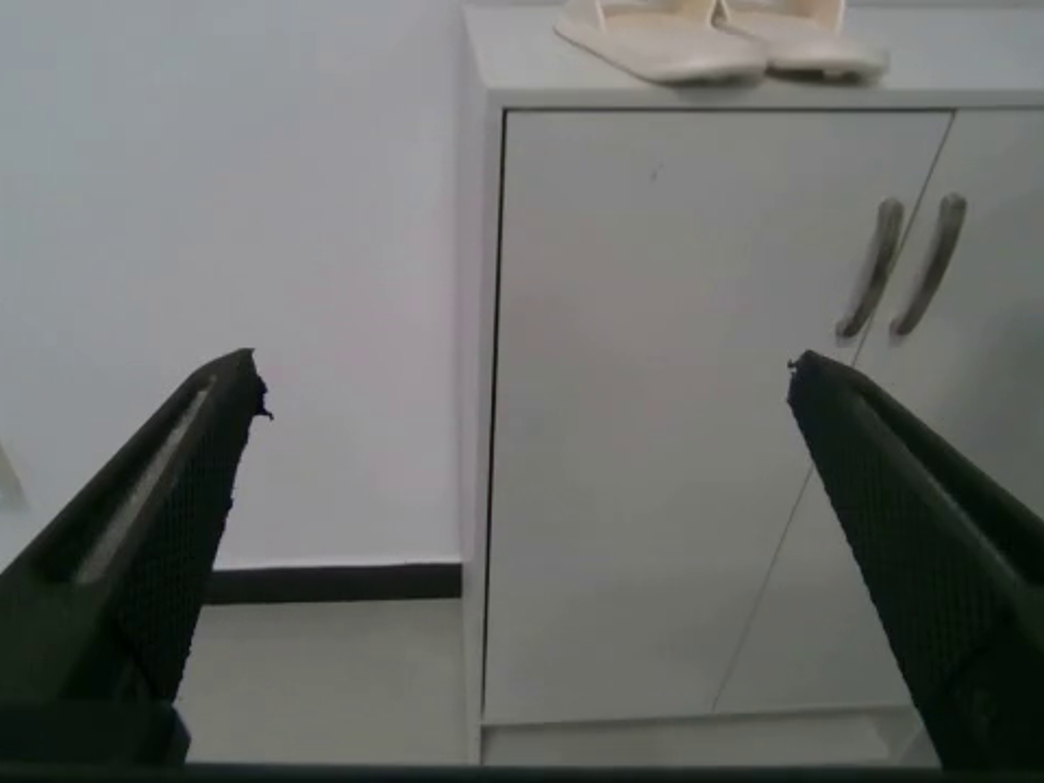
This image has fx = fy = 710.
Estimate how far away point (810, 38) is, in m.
0.331
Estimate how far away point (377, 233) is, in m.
0.626
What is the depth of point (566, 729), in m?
0.769
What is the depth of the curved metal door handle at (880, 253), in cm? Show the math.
Physical span ≈ 8.1 cm
Edge pixels: (850, 338), (899, 201)
Span in the image = √((899 - 850)² + (338 - 201)²) = 145 px
Depth = focal length · physical span / span in the image = 710 · 8.1 / 145 = 39.7 cm
